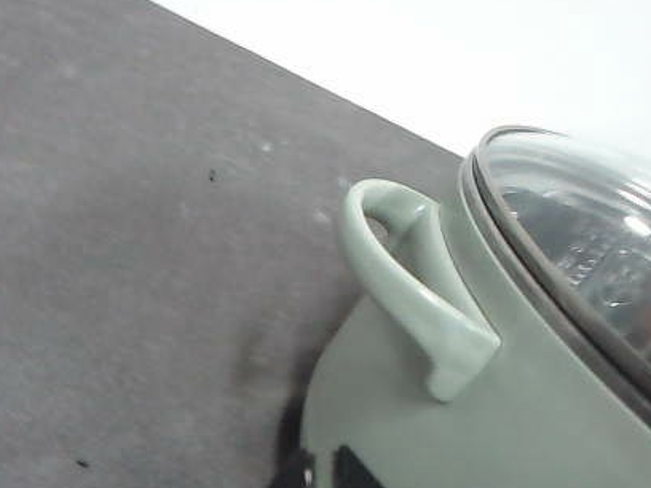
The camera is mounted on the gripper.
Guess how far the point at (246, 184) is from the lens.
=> around 48.4 centimeters
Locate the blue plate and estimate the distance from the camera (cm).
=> not in this picture
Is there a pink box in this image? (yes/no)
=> no
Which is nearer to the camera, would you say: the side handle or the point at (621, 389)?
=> the point at (621, 389)
